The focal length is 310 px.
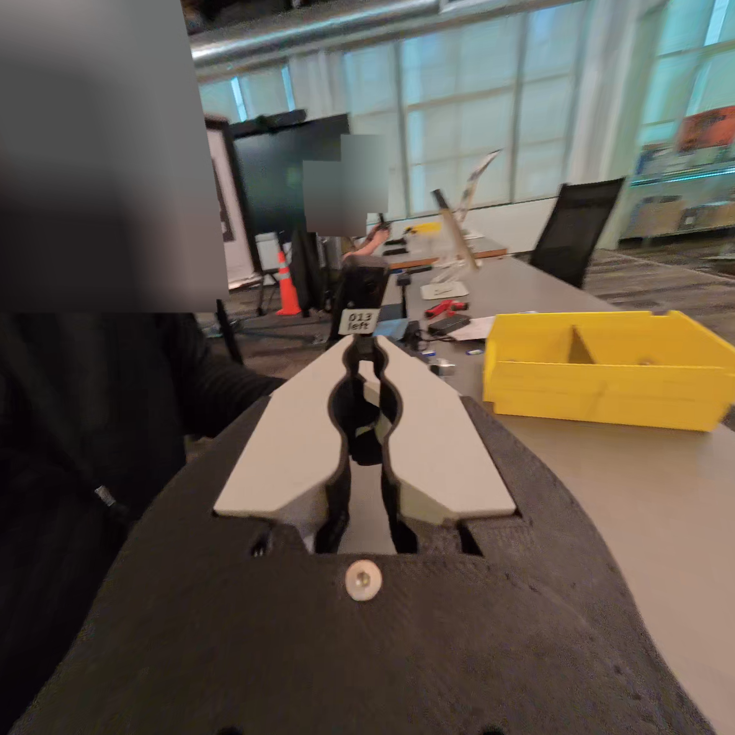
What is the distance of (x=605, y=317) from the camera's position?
54.9cm

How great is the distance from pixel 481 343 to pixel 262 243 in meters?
4.964

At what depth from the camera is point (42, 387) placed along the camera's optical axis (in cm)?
20.6

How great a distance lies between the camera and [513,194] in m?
4.580

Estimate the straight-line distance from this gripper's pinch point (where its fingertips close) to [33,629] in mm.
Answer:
268

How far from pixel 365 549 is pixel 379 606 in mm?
328

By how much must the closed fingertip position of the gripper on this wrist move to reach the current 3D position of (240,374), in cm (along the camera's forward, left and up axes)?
(27.3, 17.5, -2.4)

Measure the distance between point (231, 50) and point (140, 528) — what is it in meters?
5.214

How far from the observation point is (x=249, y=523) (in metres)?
0.062

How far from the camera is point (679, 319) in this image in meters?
0.500

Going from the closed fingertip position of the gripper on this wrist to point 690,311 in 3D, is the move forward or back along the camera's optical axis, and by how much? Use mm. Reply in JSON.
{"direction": "forward", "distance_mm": 2146}

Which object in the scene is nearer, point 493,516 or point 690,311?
point 493,516

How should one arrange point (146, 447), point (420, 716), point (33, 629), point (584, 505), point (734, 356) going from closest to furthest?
point (420, 716)
point (33, 629)
point (146, 447)
point (584, 505)
point (734, 356)

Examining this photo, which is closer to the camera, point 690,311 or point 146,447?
point 146,447

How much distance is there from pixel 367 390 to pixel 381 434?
0.042 m

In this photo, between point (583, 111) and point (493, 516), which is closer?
point (493, 516)

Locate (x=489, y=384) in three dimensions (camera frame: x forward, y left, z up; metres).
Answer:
(0.477, -0.188, -0.027)

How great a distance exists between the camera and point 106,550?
0.747ft

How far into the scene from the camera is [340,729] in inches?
1.43

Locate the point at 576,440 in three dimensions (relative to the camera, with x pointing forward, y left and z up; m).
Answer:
(0.428, -0.290, -0.102)

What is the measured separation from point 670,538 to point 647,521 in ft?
0.066

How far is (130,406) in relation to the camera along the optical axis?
0.267 metres

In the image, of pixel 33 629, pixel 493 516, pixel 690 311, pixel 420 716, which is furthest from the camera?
pixel 690 311

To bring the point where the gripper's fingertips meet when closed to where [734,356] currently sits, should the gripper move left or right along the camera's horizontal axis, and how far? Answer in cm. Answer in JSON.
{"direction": "right", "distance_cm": 45.9}

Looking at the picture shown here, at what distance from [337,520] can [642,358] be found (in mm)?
599

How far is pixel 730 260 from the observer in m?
2.918

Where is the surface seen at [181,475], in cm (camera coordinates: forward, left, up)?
(7.0, 4.2, -2.5)
